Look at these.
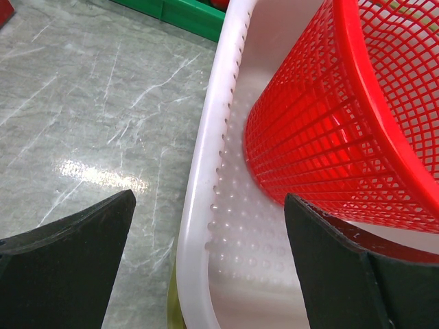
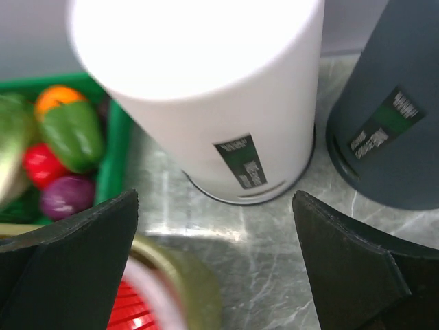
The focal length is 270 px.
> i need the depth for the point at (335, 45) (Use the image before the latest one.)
I'd estimate 0.143 metres.
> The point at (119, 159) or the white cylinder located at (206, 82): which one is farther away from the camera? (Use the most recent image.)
I think the point at (119, 159).
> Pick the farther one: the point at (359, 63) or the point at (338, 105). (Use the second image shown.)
The farther one is the point at (338, 105).
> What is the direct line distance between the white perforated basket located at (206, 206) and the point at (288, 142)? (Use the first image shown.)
My estimate is 0.107 metres.
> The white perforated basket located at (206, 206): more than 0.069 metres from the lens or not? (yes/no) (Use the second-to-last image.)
yes
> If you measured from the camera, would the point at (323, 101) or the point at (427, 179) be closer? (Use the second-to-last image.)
The point at (427, 179) is nearer.
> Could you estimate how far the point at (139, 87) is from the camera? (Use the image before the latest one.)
0.352 metres.
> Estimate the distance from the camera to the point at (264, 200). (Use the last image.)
That's 0.352 metres.
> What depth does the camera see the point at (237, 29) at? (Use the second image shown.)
The camera is 0.140 metres from the point at (237, 29).
